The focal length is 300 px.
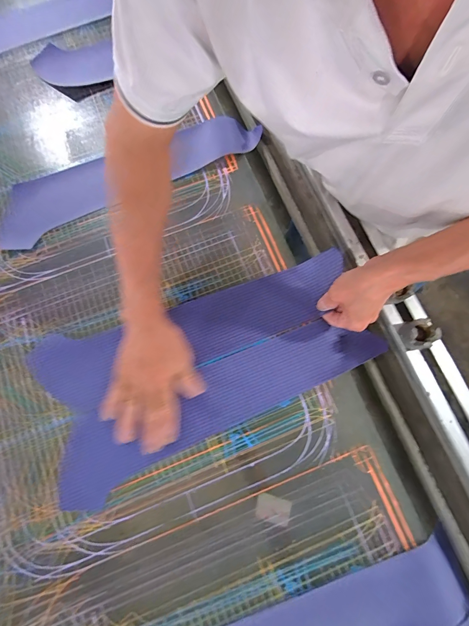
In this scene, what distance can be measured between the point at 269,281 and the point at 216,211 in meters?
0.142

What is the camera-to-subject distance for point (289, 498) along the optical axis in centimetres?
37.8

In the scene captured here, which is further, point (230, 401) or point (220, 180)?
point (220, 180)

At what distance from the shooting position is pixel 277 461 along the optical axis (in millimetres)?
387

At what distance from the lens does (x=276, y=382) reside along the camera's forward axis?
41.4 centimetres

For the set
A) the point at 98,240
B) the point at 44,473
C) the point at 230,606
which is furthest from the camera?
the point at 98,240

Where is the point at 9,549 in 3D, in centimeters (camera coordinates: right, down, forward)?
(-27.8, 29.1, 36.6)

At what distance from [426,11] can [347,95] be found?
7.3 cm

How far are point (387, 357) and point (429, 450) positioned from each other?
12.7cm

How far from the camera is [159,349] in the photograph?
395 mm

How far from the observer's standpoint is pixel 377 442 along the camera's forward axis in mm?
392

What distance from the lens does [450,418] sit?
14.53 inches

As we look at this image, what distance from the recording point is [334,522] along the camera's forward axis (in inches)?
14.59

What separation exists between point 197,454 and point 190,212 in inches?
13.95

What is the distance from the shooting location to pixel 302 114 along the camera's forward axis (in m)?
0.254

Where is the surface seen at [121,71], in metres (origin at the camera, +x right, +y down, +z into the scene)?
(-0.101, -0.216, 0.266)

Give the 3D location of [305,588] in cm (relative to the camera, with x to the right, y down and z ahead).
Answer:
(8.5, 32.9, 35.4)

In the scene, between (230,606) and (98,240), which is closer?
(230,606)

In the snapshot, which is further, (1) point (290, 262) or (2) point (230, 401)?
(1) point (290, 262)

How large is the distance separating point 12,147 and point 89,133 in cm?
12.9

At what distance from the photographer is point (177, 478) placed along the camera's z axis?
15.13 inches

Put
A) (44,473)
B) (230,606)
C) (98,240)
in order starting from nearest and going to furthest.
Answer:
(230,606)
(44,473)
(98,240)

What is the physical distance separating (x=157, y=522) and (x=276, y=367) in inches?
9.76
